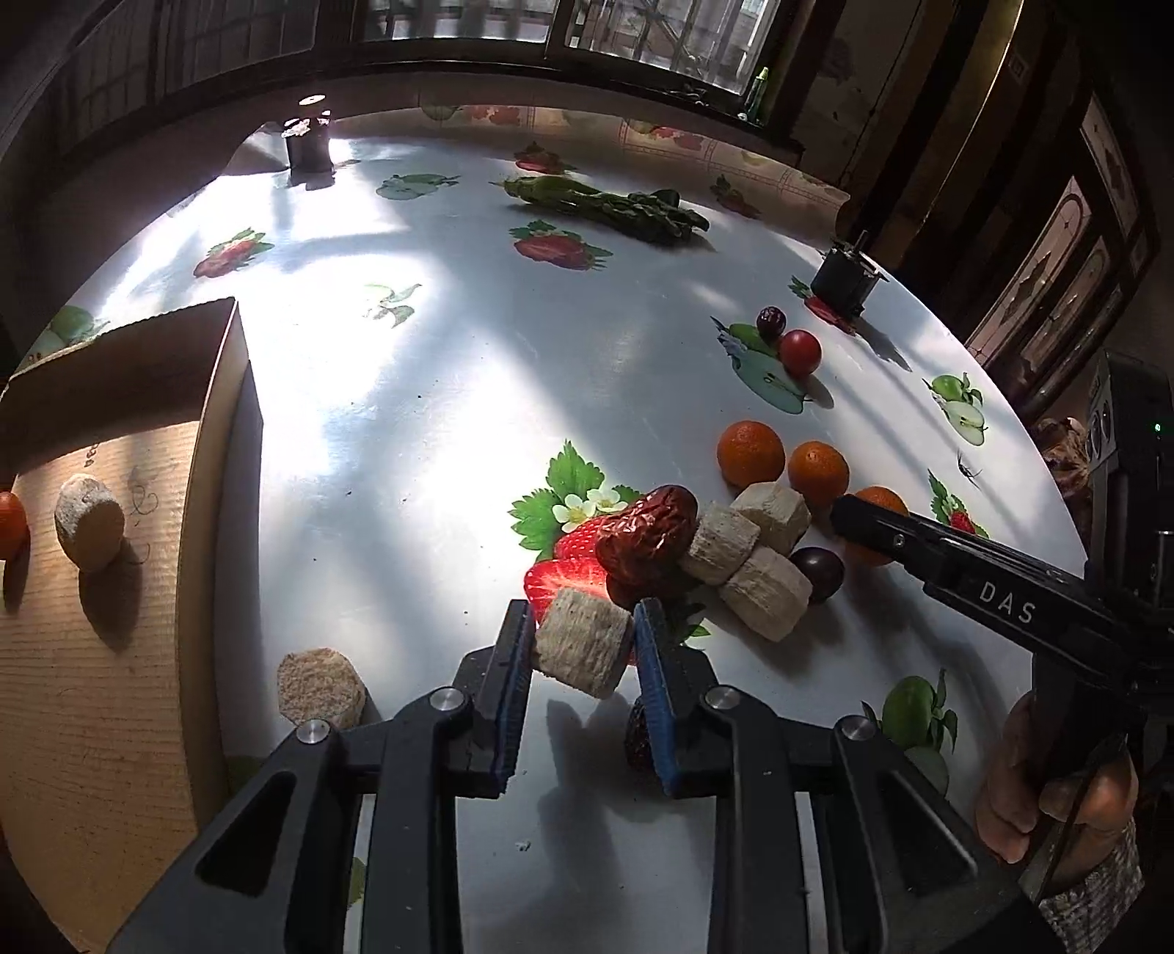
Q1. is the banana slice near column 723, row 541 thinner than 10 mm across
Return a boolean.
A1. false

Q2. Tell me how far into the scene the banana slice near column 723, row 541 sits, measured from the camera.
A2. 15.1 cm

